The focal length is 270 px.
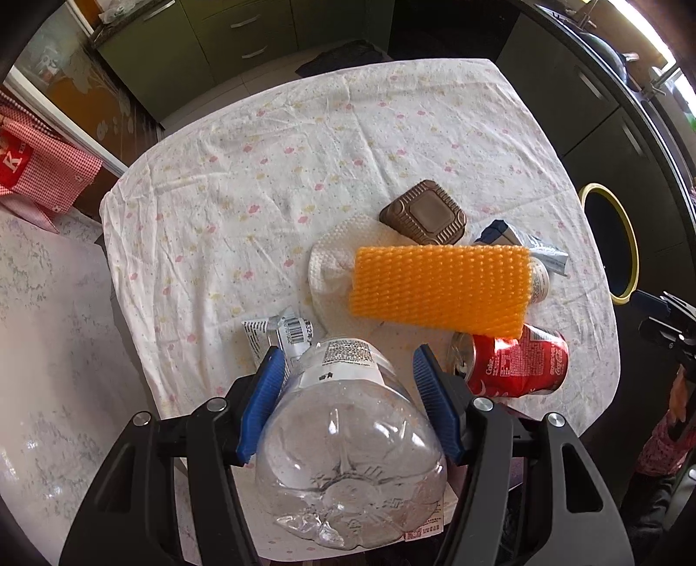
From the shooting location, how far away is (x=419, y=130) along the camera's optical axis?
26.6 cm

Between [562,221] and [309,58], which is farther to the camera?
[309,58]

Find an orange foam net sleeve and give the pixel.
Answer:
(440,288)

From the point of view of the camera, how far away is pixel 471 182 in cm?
25.7

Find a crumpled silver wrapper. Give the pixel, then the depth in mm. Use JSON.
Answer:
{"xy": [279, 335], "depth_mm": 211}

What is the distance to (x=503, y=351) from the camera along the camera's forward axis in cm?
18.1

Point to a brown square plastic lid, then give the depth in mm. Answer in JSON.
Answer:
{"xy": [424, 218], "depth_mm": 221}

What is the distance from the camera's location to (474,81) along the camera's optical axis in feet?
0.860

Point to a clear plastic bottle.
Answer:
(348,453)

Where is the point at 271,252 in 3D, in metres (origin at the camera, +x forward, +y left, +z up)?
(0.246, 0.070, 0.033)

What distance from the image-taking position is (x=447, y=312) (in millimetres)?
185

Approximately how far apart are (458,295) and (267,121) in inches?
10.38

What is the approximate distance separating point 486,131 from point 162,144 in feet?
1.381

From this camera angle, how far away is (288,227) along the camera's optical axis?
0.815ft

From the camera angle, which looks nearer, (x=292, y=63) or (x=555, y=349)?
(x=555, y=349)

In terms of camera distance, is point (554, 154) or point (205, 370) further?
point (554, 154)

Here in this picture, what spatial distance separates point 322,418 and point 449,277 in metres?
0.144

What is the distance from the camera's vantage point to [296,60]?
108.3 centimetres

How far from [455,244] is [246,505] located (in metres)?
0.362

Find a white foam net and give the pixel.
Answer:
[335, 266]

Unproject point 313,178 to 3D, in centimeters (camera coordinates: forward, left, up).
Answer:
(25.7, 3.2, 11.0)

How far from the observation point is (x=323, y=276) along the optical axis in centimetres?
24.2
